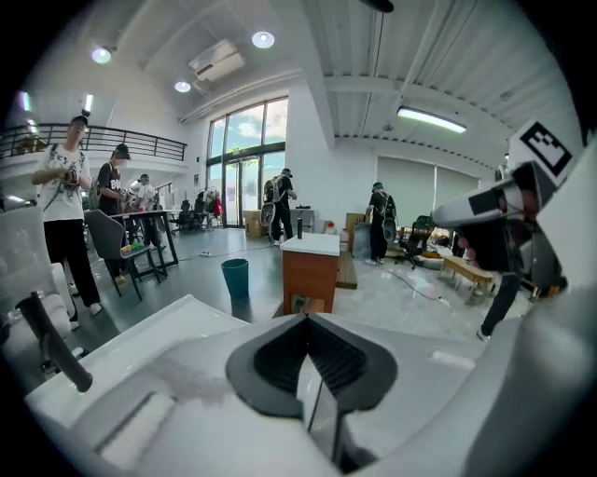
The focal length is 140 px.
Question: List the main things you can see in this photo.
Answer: People, bin, cabinet, chairs, tables, windows, ceiling lights, black gripper

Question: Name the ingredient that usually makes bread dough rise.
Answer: Yeast

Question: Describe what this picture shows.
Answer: A fisheye view from a gripper shows a bright, high-ceilinged workspace where several people stand among tables, chairs and equipment.

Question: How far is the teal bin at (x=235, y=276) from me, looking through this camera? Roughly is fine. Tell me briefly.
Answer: That's 101 cm.

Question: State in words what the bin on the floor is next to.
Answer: The bin is next to a reddish-brown cabinet with a white top.

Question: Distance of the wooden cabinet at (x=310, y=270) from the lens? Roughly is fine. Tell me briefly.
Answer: I'd say 93 cm.

